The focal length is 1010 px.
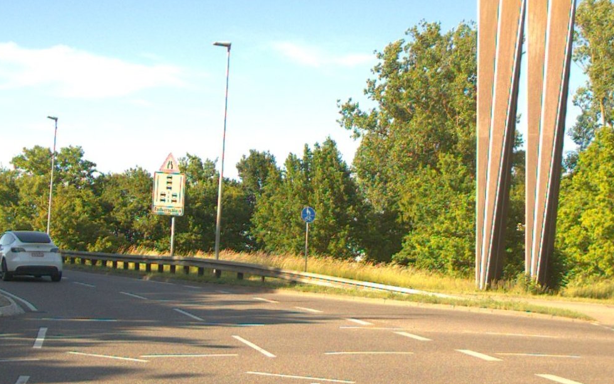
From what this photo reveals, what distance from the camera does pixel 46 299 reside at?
25.3m

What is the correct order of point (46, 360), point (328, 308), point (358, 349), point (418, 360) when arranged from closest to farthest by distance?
point (46, 360)
point (418, 360)
point (358, 349)
point (328, 308)

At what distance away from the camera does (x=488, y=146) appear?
41.4 meters

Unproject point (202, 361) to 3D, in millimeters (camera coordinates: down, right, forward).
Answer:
(2235, -1448, 13943)

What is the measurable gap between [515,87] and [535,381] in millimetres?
29654

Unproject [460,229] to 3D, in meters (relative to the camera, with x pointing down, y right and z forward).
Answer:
(2.75, 11.59, 77.61)

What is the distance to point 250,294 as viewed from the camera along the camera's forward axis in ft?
97.4

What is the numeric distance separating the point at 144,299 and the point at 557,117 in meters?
20.5

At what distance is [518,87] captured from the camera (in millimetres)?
41757

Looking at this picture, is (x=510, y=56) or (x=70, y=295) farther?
(x=510, y=56)

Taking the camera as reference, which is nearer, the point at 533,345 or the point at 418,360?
the point at 418,360

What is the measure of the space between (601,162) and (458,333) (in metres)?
55.1

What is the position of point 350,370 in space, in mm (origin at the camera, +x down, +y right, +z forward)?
(2258, 576, 13457)

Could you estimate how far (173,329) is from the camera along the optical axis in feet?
60.1

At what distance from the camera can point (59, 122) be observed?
60.5m

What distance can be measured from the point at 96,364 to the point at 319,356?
3.58 metres

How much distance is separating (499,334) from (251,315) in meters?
5.42

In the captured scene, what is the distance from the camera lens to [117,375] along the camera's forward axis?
11985mm

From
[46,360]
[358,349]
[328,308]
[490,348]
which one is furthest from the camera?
[328,308]

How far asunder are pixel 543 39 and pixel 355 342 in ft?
86.6

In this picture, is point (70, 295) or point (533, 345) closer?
point (533, 345)

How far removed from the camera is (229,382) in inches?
469

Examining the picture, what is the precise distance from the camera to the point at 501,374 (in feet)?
44.6
